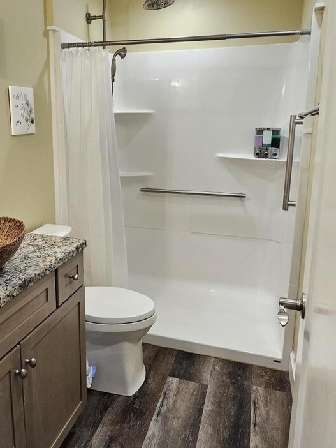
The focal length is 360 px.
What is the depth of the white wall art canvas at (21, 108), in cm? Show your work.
Opposite edges: (20, 86), (23, 135)
Actual size: about 25.0 cm
Size in pixels = sqrt((23 - 20)^2 + (135 - 86)^2) = 49 px
Distance from the camera = focal length * actual size / size in pixels = 360 * 25.0 / 49 = 183.7 cm
